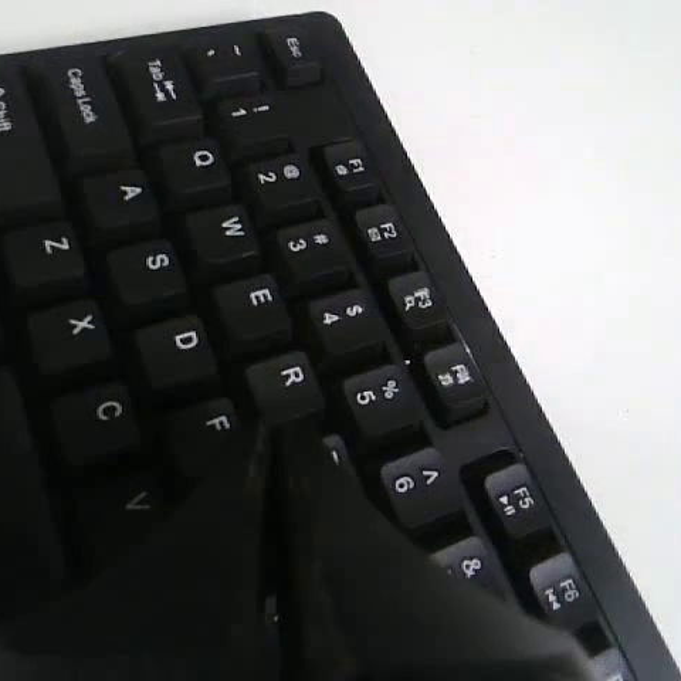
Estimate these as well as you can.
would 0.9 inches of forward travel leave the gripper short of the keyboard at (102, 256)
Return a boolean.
True
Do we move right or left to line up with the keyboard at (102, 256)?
left
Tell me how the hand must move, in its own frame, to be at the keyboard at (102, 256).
Left by 1.4 inches / up by 1.3 inches / forward by 1.7 inches
